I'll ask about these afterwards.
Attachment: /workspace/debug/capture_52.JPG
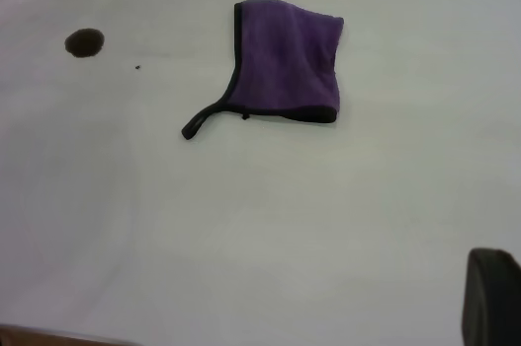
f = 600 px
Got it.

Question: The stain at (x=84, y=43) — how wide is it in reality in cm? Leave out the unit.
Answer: 3.7

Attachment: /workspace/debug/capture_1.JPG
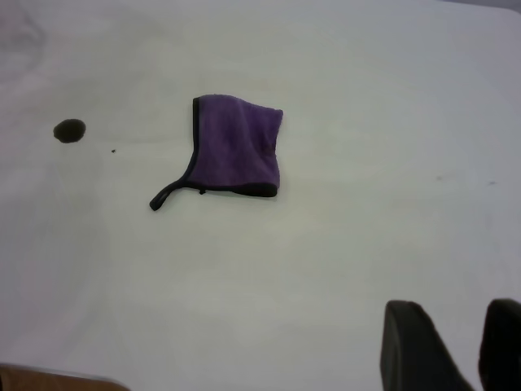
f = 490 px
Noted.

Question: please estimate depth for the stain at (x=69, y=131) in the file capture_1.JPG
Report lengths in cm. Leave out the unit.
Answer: 58.5

